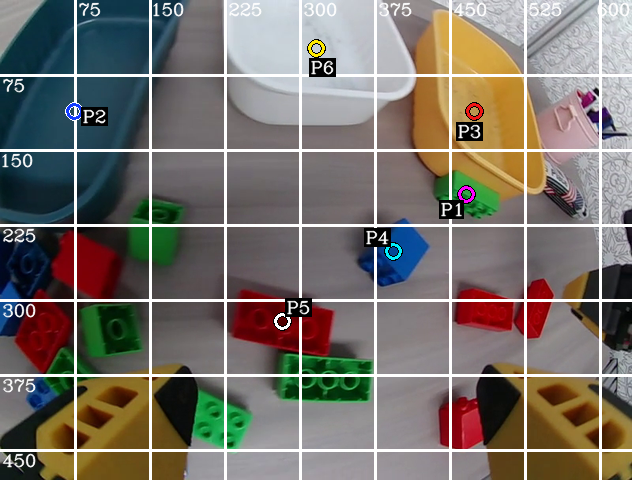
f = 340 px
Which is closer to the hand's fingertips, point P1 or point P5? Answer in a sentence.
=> Of point P1 and point P5, the one the claw is nearest to is point P5.
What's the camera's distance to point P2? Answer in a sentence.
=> The z-distance from the camera to point P2 is 19.9 cm.
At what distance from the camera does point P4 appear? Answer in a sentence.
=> The range from the camera to point P4 is 24.3 cm.
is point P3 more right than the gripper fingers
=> yes
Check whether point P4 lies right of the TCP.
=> yes
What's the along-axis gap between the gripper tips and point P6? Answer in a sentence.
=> For the fingertips to be even with point P6, the arm must advance 31.7 cm.
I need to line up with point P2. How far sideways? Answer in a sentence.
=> The left/right displacement of point P2 relative to the tool tip is 21.1 cm to the left.
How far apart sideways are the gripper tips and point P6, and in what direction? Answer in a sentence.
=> The side offset from the fingertips to point P6 works out to 1.0 cm to the left.
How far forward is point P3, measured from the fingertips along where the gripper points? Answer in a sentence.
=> The forward offset of point P3 from the gripper's fingertips along the tool axis is 35.1 cm.
